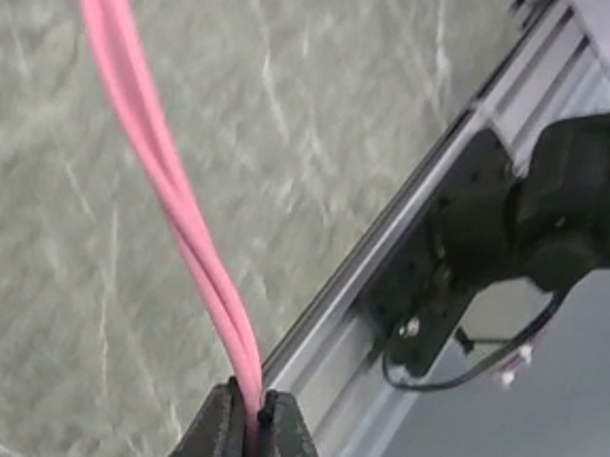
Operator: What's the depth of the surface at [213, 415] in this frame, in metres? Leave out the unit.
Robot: 0.125
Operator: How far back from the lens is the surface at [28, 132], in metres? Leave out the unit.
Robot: 0.393
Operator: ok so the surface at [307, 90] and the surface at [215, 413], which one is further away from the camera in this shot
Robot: surface at [307, 90]
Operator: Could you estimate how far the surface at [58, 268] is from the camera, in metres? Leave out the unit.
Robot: 0.389
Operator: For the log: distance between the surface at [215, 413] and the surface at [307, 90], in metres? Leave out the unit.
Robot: 0.409
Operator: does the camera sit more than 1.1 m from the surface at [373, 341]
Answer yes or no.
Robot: No.
